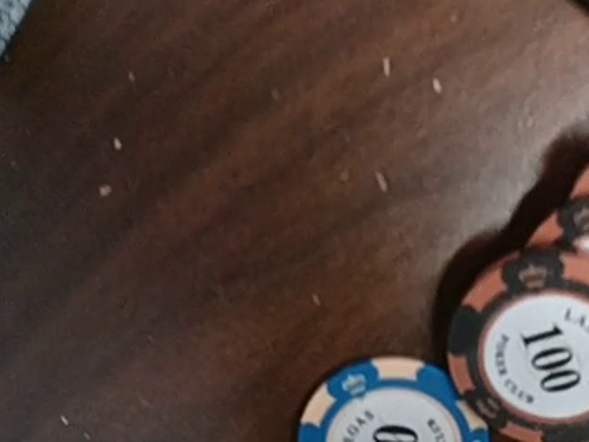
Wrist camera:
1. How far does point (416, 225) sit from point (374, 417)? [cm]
My estimate is 3.9 cm.
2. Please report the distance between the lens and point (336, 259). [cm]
About 10.7 cm from the camera.
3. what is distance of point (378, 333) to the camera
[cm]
It's 10.7 cm away.
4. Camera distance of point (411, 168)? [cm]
10.3 cm.
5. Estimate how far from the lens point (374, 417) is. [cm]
It's 10.6 cm away.
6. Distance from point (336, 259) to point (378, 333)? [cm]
It comes to 1.7 cm.
